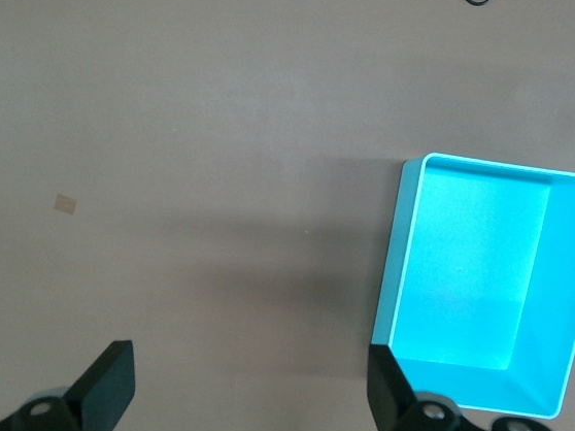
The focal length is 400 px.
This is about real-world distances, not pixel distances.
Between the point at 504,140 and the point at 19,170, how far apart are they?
69.9 centimetres

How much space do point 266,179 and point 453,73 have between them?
11.94 inches

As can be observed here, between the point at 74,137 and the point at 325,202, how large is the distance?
0.368 m

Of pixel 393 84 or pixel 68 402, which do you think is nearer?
pixel 68 402

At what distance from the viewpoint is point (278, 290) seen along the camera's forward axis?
1.953 feet

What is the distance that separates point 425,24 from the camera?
1.793 ft

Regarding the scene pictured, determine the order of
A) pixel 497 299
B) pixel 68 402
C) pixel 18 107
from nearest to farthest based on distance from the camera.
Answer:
1. pixel 68 402
2. pixel 18 107
3. pixel 497 299

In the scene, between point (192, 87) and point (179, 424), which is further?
point (179, 424)

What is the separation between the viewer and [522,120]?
1.869 feet

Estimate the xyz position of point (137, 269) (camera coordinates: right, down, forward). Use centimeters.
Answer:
(-22.2, 8.0, 58.5)

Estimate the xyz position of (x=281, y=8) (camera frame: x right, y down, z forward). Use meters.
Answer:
(-0.008, -0.283, 0.538)

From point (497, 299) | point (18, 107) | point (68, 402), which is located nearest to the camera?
point (68, 402)

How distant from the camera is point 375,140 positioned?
0.568 m

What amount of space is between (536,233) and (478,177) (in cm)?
12.5

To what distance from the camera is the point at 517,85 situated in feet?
1.844

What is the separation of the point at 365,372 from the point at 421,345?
0.315ft

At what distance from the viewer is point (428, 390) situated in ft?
1.809

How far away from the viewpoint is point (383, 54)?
1.807 feet

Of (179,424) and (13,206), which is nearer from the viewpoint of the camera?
(13,206)

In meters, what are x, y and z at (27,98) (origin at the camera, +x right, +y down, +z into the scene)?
(-0.365, -0.164, 0.546)

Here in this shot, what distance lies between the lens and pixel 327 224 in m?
0.583

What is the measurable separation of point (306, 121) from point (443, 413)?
493mm

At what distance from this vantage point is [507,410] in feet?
1.738
